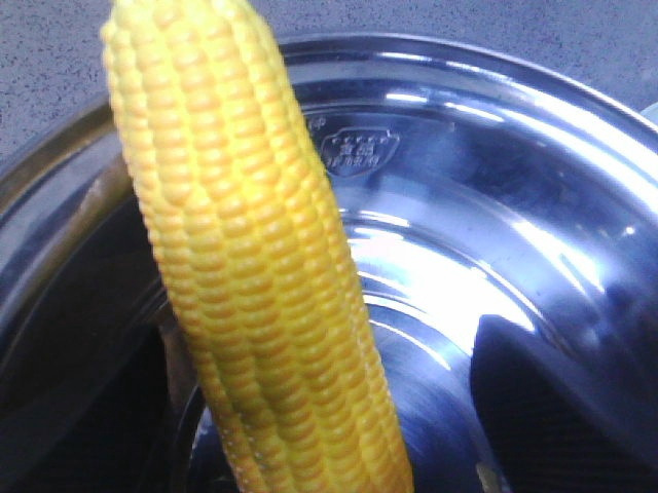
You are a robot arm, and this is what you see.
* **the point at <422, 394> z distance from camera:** 0.203m
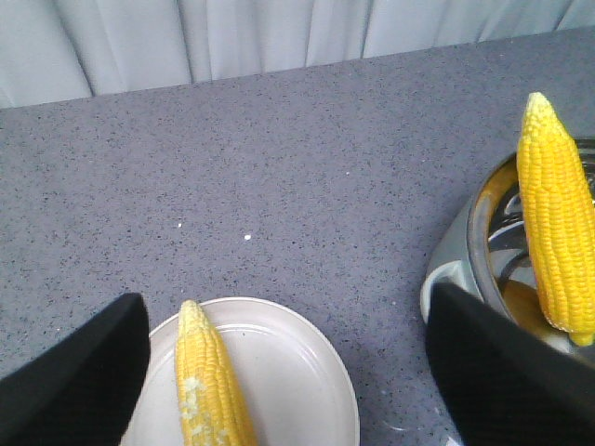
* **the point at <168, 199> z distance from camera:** 0.491m
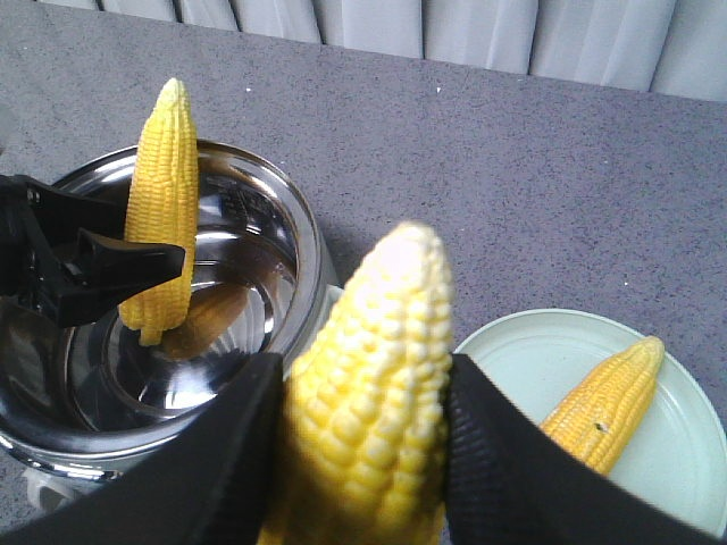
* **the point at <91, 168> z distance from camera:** 0.425m
